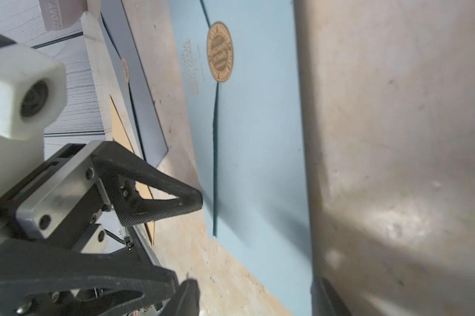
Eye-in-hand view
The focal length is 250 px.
1. What is the full left/right, up/down, forward/back move of the jaws toward the gold seal at (219, 47)? (in millimetres)
18 millimeters left, 72 millimeters up, 60 millimeters forward
